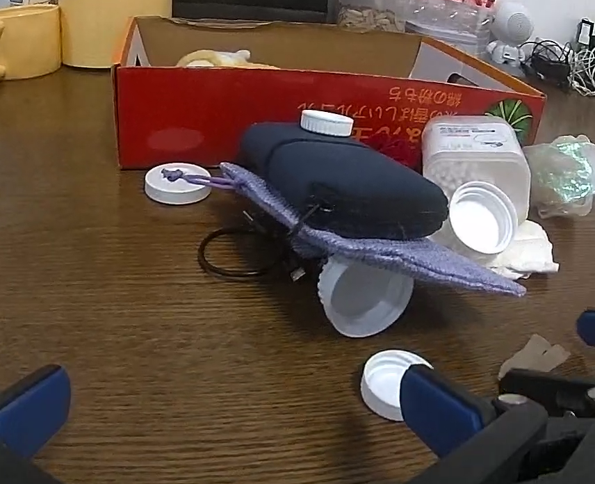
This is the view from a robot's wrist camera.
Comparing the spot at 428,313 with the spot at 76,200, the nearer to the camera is the spot at 428,313.
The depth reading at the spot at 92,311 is 215 millimeters.
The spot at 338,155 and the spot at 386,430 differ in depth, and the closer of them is the spot at 386,430.
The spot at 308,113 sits 290 millimeters from the camera.
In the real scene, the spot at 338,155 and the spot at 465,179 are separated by 86 millimeters, point to point.
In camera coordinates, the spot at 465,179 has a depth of 281 millimeters.
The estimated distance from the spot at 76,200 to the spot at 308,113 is 147 millimeters.
